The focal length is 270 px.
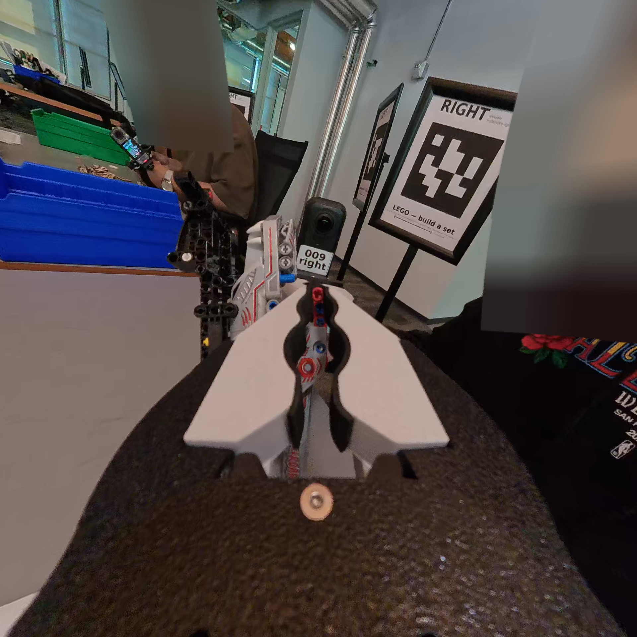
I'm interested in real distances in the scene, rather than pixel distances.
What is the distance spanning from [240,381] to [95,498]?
0.126 ft

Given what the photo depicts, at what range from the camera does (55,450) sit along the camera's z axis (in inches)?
8.54

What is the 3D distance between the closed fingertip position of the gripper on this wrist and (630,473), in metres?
0.27

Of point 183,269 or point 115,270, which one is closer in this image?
point 183,269

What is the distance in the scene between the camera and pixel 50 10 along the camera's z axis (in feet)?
13.16

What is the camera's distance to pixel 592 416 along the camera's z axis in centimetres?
22.9

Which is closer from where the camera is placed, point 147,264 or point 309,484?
point 309,484

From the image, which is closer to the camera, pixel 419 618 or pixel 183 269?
pixel 419 618

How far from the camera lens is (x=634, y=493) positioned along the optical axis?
188 millimetres

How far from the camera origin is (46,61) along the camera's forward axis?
3.69 m

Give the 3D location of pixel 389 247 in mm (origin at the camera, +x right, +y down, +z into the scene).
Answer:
(818, -814, 3058)

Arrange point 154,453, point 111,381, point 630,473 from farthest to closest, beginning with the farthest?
point 111,381 > point 630,473 > point 154,453

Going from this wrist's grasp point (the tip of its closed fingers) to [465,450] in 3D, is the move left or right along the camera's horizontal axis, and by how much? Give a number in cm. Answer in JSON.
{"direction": "right", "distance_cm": 3.5}

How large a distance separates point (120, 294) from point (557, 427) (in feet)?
1.86

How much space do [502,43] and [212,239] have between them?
335.6 cm

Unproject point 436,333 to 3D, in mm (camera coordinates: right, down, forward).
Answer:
(189, 25, 429)

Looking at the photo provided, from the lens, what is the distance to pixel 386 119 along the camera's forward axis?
770 millimetres

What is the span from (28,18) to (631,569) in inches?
294.93

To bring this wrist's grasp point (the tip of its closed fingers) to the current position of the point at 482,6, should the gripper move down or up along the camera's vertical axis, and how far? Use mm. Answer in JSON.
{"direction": "up", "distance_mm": 2627}

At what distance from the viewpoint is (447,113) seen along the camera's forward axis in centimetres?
55.7

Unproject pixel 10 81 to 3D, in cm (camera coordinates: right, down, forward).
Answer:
(-215.2, -165.6, 186.5)

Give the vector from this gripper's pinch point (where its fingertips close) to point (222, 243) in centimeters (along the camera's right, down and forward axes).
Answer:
(-5.8, -3.1, 0.9)

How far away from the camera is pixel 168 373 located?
0.32 meters

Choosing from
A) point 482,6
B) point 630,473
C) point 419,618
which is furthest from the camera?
point 482,6

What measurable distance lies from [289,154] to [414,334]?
3.340 ft

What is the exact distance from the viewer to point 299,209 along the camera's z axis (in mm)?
4009

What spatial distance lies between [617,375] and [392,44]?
4059 mm
